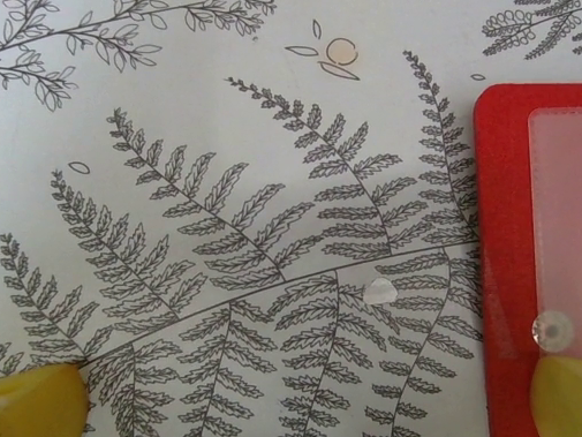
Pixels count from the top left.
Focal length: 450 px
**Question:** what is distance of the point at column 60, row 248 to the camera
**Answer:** 4.0 in

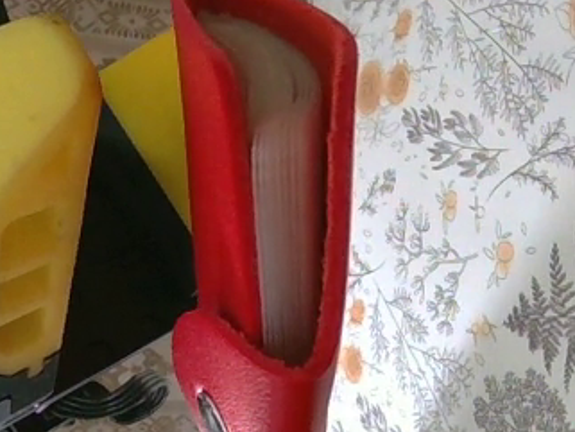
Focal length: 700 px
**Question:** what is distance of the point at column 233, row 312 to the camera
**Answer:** 3.5 in

